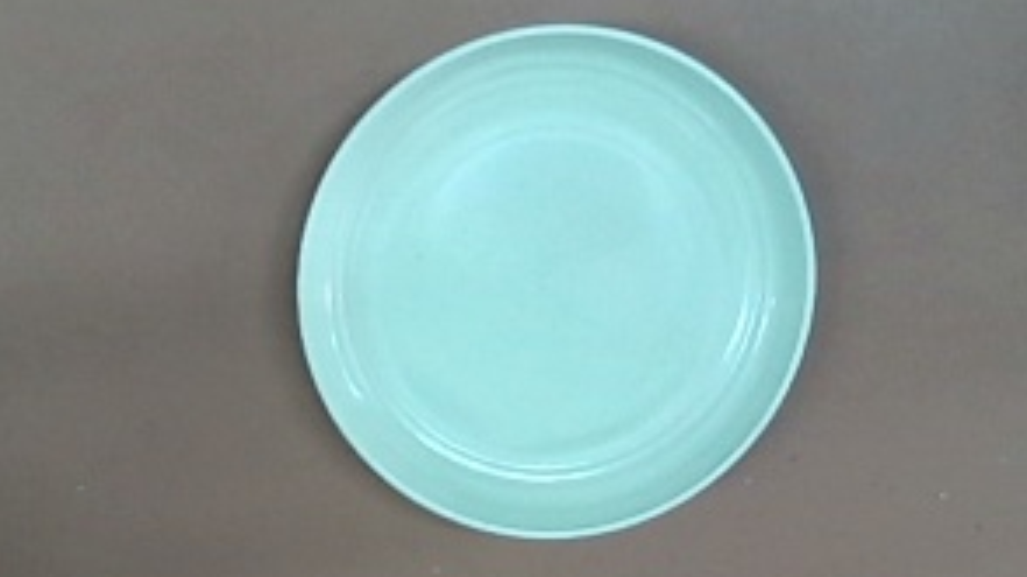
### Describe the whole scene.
A single round, mint-green plate with a glossy finish and a raised rim sits on a plain brownish-grey surface, seen from above. The plate is empty, and there are only a few tiny specks on the surface around it.

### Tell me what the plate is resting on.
The plate is resting on a plain brownish-grey surface.

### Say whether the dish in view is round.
Yes, it is round.

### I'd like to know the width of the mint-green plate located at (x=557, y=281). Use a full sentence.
Measured across, the mint-green plate located at (x=557, y=281) comes to 20 centimeters.

